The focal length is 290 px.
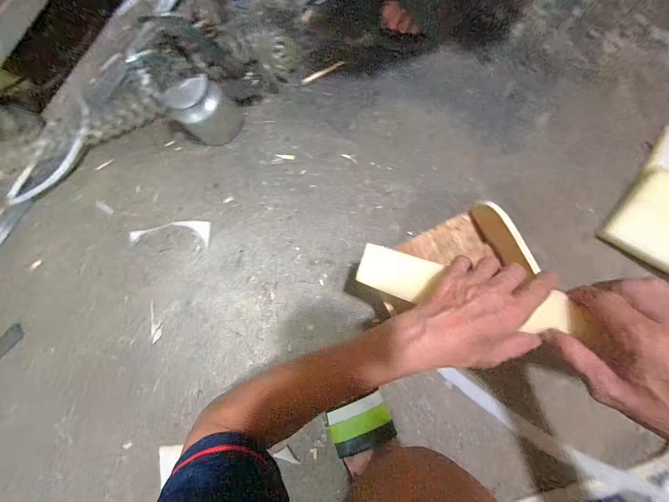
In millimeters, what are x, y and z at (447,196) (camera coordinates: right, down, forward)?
(209, -101, 528)

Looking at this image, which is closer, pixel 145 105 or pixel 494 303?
pixel 494 303

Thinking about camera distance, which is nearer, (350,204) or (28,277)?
(350,204)

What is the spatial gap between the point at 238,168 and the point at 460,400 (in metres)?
0.604

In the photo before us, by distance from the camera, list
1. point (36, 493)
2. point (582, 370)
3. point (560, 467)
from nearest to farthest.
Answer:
1. point (582, 370)
2. point (560, 467)
3. point (36, 493)

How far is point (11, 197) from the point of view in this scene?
0.652 metres

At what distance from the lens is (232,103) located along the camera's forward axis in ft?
1.924

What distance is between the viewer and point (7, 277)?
740mm

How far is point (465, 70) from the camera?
53.4 cm

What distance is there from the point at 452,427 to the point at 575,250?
0.372 metres

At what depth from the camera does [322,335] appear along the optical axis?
538mm

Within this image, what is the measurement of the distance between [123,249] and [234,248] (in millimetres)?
251

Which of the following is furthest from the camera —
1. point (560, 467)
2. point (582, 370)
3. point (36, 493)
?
point (36, 493)

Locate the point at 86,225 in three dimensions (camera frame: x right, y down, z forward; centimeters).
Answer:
(-55.5, -5.7, 63.9)

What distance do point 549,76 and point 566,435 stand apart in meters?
0.618

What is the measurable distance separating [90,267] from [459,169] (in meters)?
0.810

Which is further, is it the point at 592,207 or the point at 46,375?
the point at 46,375

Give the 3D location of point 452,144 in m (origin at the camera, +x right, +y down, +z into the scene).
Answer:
(0.219, -0.198, 0.533)

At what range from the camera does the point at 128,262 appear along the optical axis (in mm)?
611

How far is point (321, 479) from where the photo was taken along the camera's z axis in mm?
506

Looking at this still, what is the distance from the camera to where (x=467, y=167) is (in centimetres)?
53.0

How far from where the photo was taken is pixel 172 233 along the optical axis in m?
0.594

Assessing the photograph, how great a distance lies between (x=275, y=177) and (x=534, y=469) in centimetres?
68.4
